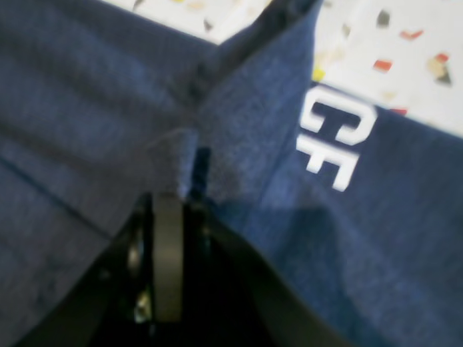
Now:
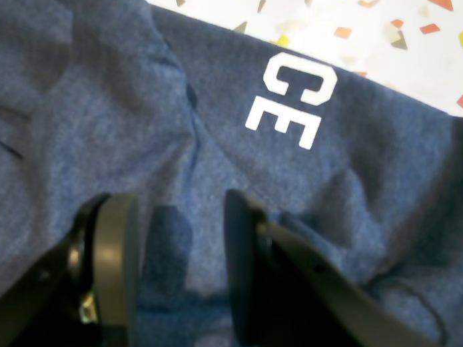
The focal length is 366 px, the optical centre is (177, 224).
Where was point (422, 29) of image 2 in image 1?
out of view
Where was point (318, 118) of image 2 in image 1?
[354, 158]
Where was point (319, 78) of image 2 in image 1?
[356, 117]
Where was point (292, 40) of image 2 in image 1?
[326, 72]
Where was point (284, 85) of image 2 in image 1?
[318, 122]
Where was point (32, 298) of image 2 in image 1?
on the gripper
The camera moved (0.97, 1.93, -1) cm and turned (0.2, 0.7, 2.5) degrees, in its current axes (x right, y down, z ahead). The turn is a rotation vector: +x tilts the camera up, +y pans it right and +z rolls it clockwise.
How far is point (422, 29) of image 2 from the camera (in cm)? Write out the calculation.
Same point in image 1: out of view, so can't triangulate
Estimated depth ~ 19.7 cm
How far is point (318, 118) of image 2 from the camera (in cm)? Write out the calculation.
Same point in image 1: (354, 158)
Lens distortion: small
With the camera's turn undone = (354, 158) rotated by (-0.2, -0.7, -2.5) degrees = (345, 152)
Shift in y = 152 - 118 = 34 px
Pixels from centre = 152 - 224 = -72 px
Depth = (focal length * move down - pixels from centre * move ahead) / shift = (366 * 1.93 - (-72) * (-1)) / 34 = (706.38 - 72) / 34 = 634.38 / 34 = 18.7 cm
